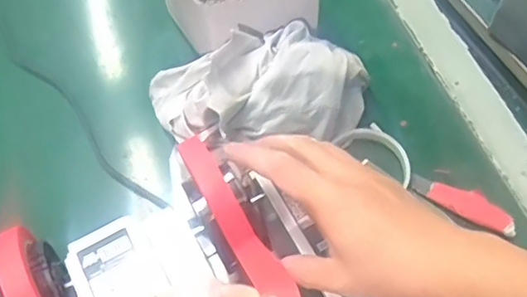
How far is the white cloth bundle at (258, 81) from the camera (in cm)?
53.4
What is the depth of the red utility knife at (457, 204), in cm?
51.5
